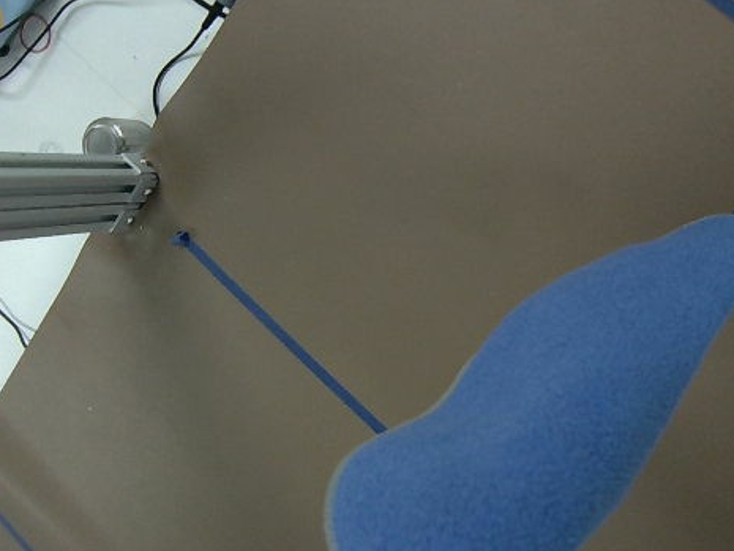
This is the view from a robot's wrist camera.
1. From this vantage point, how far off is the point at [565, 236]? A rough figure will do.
52 cm
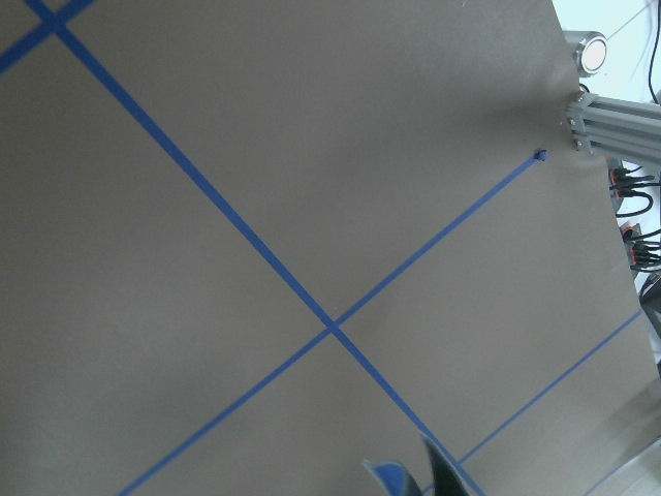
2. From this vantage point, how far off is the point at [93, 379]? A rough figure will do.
48 cm
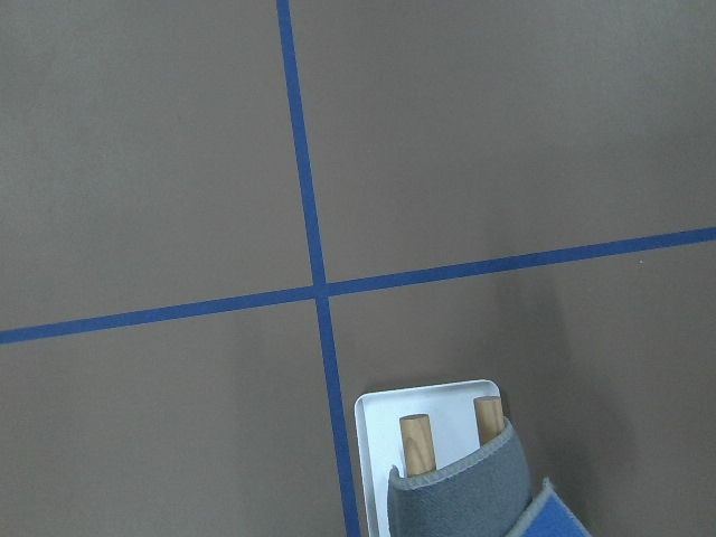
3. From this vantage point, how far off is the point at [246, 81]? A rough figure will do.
42 cm
